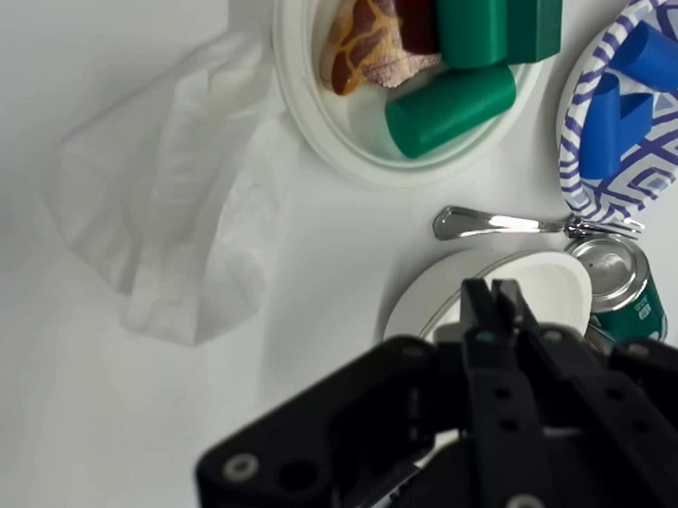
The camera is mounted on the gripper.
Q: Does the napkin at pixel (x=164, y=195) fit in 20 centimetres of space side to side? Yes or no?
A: yes
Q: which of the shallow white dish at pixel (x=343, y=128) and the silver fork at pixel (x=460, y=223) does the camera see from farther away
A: silver fork
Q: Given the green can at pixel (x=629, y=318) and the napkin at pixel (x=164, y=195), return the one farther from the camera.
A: green can
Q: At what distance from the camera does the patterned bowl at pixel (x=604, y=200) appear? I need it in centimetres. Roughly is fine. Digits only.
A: 37
